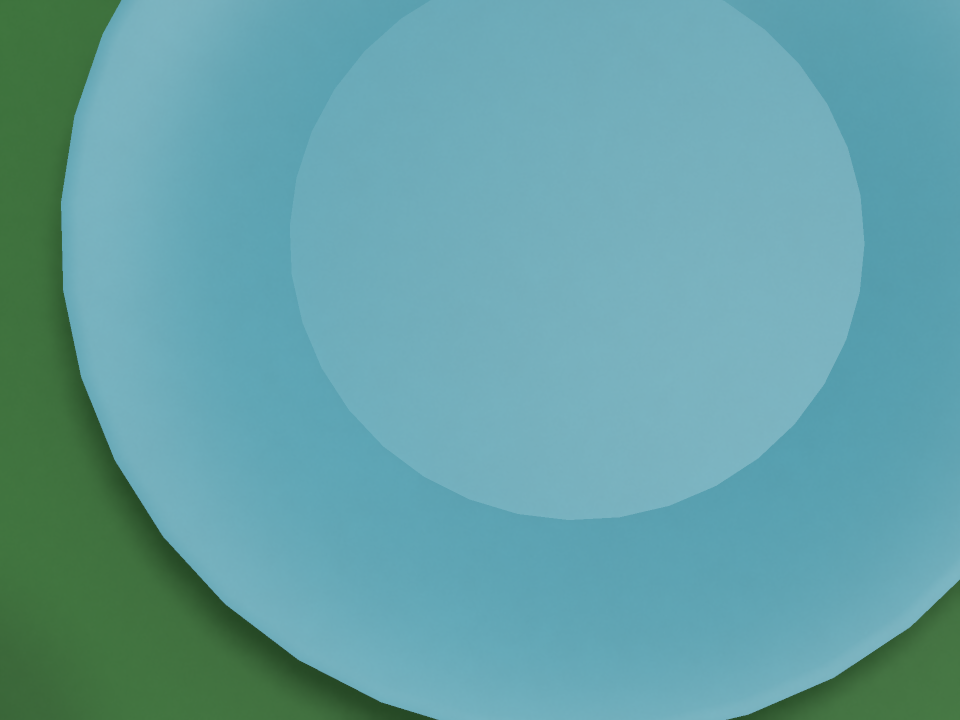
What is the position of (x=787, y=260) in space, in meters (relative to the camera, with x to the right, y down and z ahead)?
(0.056, -0.018, 0.508)

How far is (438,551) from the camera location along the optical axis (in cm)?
49.3

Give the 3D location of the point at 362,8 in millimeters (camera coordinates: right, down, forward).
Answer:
(-22, -65, 515)

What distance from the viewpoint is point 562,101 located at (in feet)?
1.69

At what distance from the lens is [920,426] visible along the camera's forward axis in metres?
0.49

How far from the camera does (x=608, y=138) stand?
51.2 cm

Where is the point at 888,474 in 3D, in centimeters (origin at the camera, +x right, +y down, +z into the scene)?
(7.2, 2.0, 49.2)

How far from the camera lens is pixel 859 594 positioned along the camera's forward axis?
1.591 ft

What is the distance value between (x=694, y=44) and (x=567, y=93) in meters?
0.03

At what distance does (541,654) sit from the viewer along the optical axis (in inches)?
19.10

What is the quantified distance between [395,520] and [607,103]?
0.09 m

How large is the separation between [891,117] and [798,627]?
9.6 cm

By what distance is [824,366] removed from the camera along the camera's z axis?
504 millimetres

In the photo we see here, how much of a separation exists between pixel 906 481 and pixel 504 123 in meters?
0.10

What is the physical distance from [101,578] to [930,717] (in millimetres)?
150

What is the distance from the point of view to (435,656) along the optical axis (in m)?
0.48

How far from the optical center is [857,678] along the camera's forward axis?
0.50 meters

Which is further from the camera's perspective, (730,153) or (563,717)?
(730,153)

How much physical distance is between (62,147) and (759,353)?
0.441ft
